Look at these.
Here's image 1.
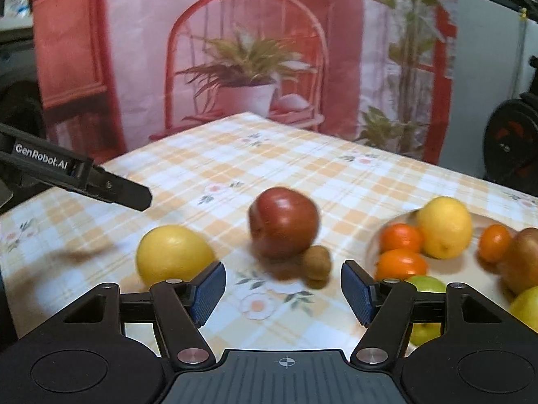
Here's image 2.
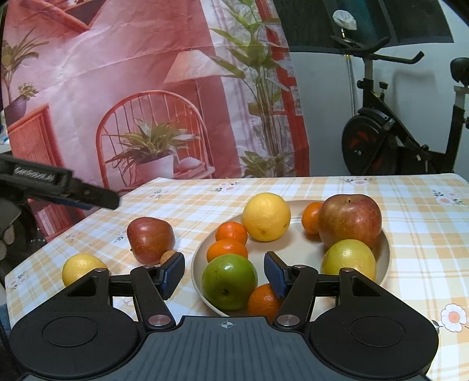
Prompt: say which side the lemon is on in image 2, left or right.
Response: left

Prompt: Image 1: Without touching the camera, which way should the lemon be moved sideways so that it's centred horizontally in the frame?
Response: left

